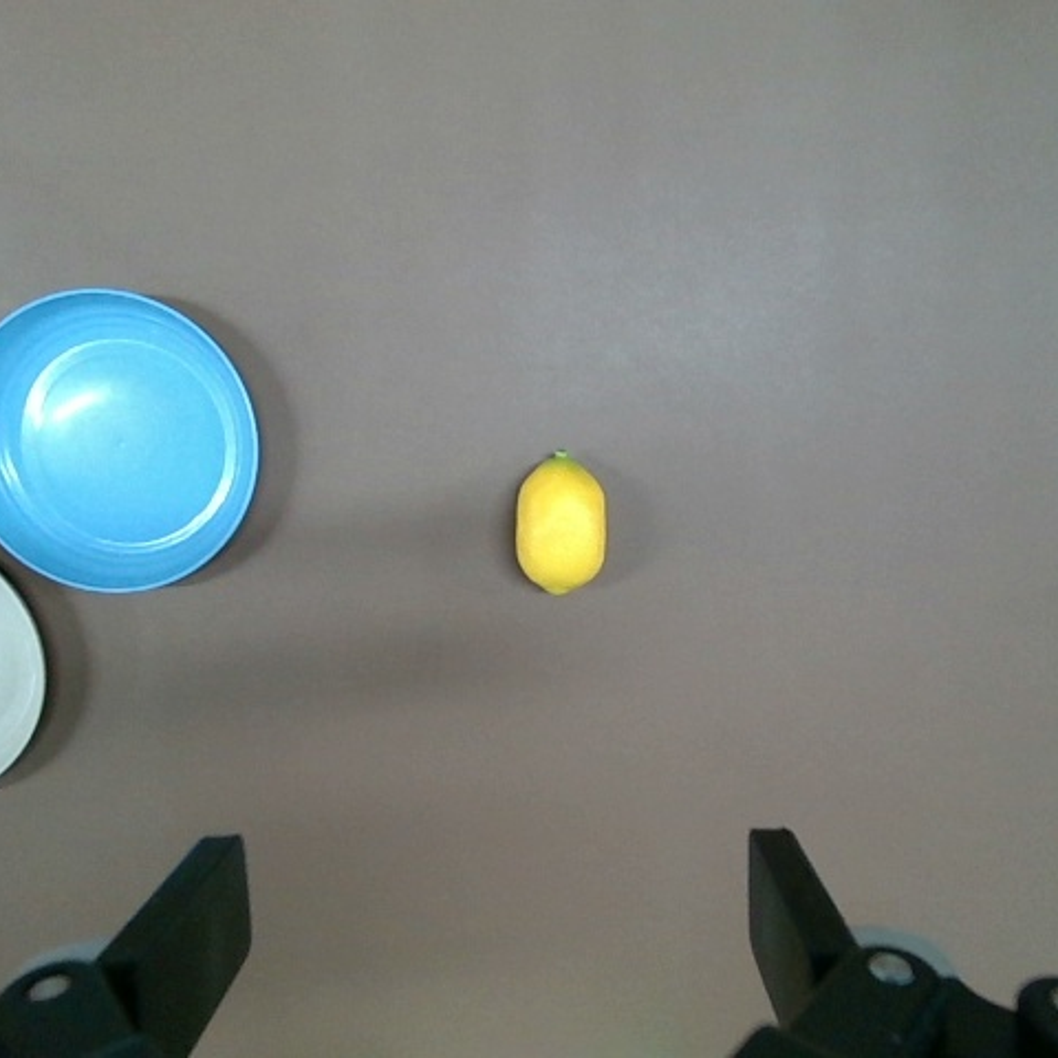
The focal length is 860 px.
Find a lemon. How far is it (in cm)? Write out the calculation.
Pixel: (558, 497)
Edges: (560, 450), (560, 594)
Size in pixels = 594 - 450 = 144 px
Physical size ~ 9.4 cm
Distance = focal length * physical size / size in pixels = 860 * 9.4 / 144 = 56.1 cm
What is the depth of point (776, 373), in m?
0.58
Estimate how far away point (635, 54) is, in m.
0.55
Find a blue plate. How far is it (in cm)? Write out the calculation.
Pixel: (102, 413)
Edges: (104, 289), (104, 589)
Size in pixels = 589 - 289 = 300 px
Physical size ~ 19.7 cm
Distance = focal length * physical size / size in pixels = 860 * 19.7 / 300 = 56.5 cm
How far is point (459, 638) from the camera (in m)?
0.60
